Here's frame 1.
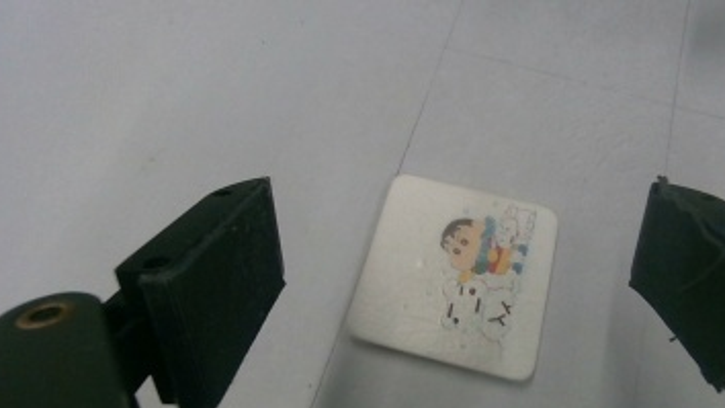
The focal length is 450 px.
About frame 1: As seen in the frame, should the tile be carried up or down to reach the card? down
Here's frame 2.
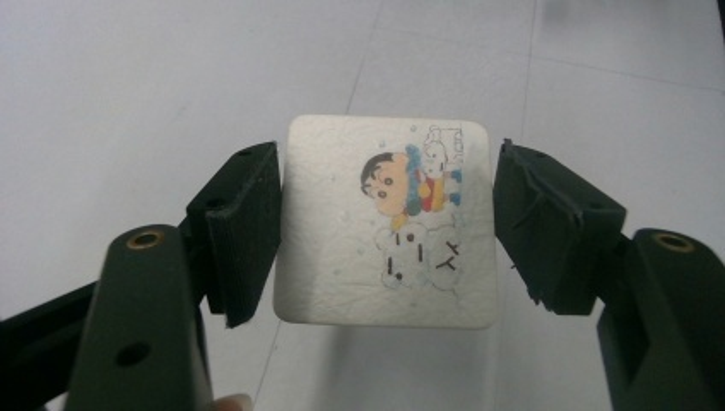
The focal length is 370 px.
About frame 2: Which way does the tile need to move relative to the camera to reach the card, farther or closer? closer
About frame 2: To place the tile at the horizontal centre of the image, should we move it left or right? left
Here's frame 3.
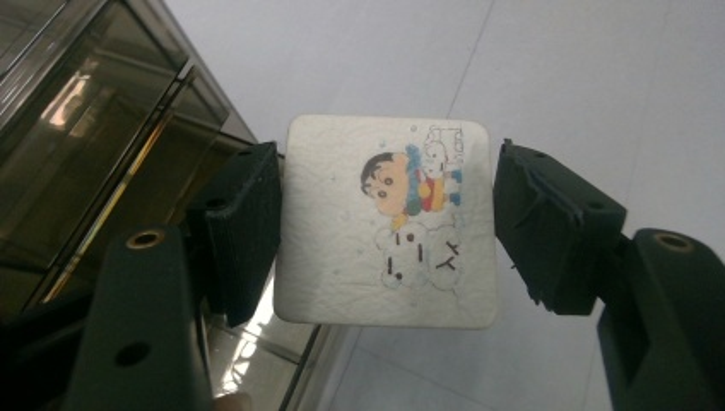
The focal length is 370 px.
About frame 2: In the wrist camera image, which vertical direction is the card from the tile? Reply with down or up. down
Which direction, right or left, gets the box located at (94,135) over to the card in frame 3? right
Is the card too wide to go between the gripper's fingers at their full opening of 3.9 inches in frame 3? No
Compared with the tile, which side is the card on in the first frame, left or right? left
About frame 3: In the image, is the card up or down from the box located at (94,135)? down
